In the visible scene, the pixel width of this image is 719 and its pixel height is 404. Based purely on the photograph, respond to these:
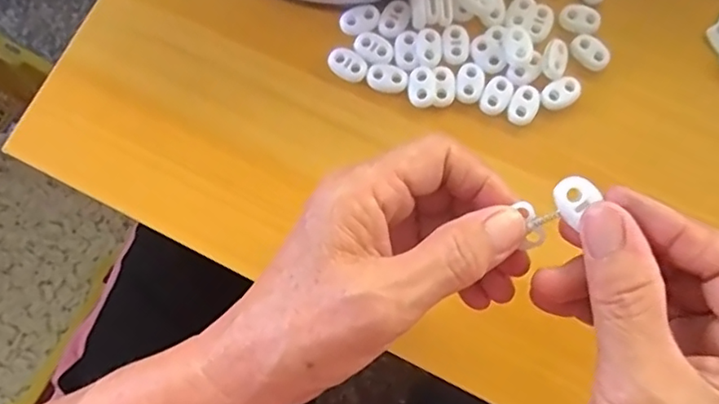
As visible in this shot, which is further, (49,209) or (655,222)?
(49,209)

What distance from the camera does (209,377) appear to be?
0.699 ft

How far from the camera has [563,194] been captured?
219mm

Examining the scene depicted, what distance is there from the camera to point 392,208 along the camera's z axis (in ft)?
0.733

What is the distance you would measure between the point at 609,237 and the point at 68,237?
0.731 meters

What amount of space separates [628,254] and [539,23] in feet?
0.567

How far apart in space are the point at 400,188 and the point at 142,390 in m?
0.122

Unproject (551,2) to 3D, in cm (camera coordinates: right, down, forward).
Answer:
(10.9, -11.3, 33.7)

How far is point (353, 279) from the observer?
0.203 meters

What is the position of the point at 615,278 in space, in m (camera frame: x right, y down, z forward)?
(0.086, 0.026, 0.198)

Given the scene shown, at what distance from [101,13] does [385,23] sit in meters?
0.161

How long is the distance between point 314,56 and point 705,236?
8.34 inches

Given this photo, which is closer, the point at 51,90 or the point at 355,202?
the point at 355,202

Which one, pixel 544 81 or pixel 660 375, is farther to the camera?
pixel 544 81

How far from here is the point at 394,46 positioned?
1.072 feet

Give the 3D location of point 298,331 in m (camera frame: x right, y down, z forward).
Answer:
(-0.021, 0.044, 0.203)

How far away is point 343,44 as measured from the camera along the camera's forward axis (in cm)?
32.8

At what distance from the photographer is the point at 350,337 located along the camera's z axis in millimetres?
199

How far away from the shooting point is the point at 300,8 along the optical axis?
332 millimetres

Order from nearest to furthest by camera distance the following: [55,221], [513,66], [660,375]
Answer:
[660,375] < [513,66] < [55,221]

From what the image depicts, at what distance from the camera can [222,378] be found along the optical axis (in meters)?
0.211

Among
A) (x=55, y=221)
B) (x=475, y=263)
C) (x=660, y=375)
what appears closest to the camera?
(x=660, y=375)

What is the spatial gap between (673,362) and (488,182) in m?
0.086
